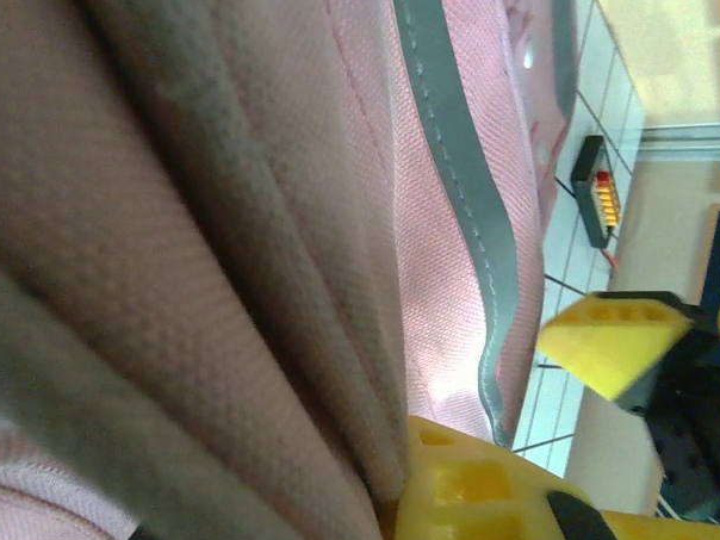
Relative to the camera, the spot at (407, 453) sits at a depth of 74 millimetres.
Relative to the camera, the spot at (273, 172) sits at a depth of 61 millimetres.
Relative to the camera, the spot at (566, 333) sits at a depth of 216 millimetres.
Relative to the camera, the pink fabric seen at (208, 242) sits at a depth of 61 millimetres.
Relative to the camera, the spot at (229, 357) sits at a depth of 55 millimetres.
